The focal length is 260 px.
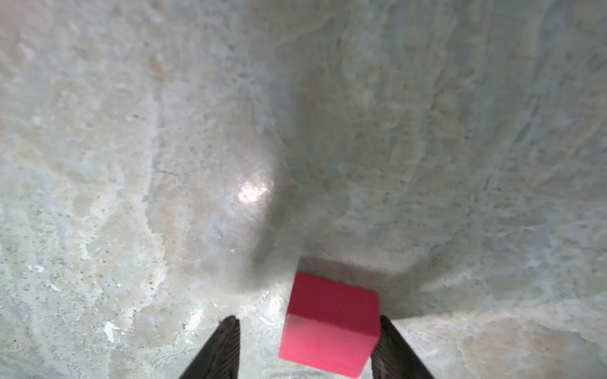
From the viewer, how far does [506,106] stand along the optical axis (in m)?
0.061

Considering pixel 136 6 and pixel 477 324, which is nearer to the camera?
pixel 136 6

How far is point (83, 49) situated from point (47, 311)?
0.497ft

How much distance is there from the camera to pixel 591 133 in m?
0.061

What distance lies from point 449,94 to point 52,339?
24.2cm

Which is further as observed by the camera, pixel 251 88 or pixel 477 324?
pixel 477 324

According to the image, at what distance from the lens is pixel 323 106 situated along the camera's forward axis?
0.218ft

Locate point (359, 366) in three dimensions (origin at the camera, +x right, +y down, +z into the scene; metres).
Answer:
(0.019, 0.056, 0.092)

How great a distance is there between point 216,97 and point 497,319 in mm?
124

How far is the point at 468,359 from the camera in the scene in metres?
0.119

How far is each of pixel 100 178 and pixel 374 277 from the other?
10.2 cm

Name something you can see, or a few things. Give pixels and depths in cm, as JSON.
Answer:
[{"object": "pink cube", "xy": [328, 329], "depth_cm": 8.7}]

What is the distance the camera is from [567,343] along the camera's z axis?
0.104 m

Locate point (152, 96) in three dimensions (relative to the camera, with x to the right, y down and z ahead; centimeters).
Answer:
(-4.1, -2.4, 7.1)

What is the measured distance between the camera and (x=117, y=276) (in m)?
0.120

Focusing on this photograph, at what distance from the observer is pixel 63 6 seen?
61mm

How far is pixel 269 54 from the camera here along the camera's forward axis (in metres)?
0.061
